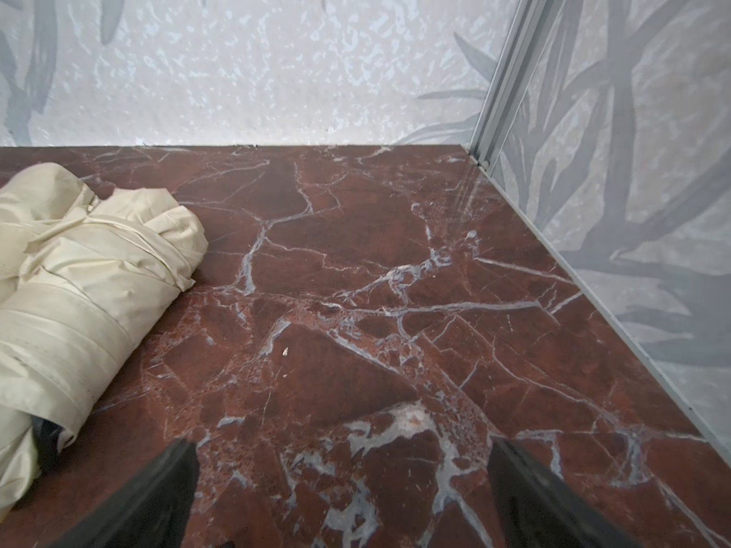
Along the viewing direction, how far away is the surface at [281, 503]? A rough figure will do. 6 inches
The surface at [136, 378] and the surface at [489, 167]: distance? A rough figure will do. 19 inches
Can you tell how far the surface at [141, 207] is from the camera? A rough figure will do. 7 inches
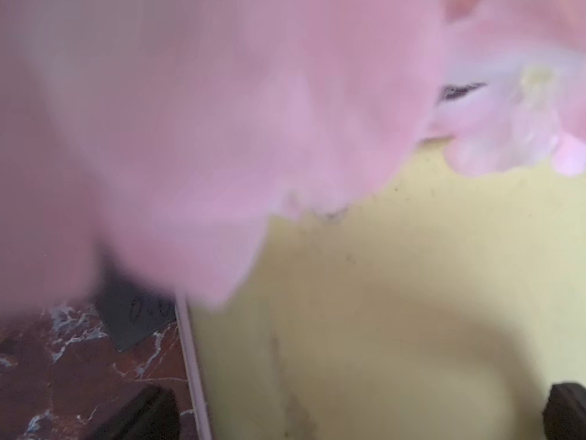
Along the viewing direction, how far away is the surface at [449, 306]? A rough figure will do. 4 inches
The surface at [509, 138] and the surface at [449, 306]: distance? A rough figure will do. 2 inches
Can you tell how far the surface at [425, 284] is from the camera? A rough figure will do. 4 inches
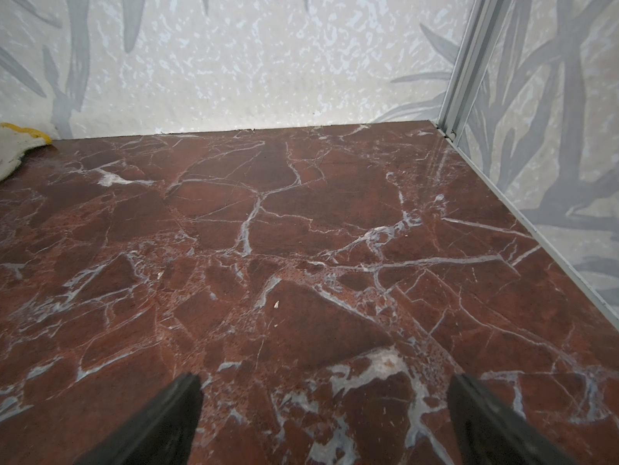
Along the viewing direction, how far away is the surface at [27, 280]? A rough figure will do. 9 inches
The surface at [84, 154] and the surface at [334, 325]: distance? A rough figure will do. 15 inches
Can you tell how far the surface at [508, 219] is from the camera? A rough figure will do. 10 inches
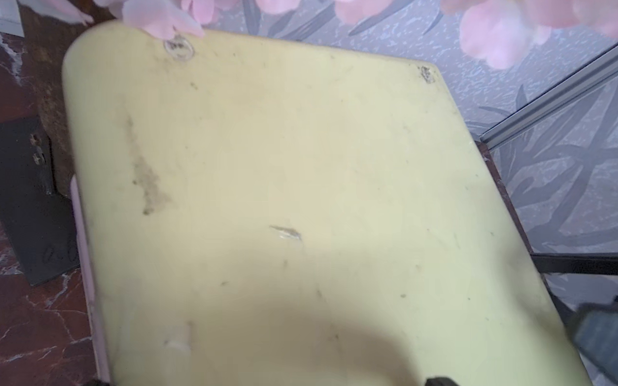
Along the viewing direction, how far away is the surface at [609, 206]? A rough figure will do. 26 inches
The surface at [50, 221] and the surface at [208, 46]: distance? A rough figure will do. 9 inches
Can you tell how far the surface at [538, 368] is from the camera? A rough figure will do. 5 inches
